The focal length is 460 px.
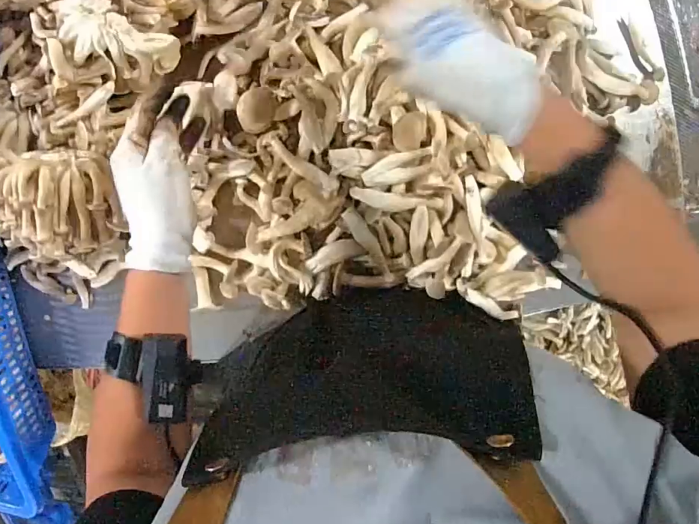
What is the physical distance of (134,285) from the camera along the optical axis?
13.41 inches

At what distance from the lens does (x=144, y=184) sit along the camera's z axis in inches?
12.87

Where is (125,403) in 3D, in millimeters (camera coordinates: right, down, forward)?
(-171, 116, 321)

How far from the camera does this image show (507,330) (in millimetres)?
556

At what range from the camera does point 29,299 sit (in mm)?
563

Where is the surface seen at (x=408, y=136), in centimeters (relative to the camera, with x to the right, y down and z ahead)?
(6.2, -12.3, 44.5)

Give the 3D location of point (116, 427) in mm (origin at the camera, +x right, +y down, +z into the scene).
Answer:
(-176, 135, 313)

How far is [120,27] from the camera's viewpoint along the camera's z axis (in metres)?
0.364

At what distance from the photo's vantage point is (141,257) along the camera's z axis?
0.334 metres

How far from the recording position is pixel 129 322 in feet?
1.111

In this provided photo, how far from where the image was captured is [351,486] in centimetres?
22.5

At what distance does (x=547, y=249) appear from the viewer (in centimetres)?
32.8
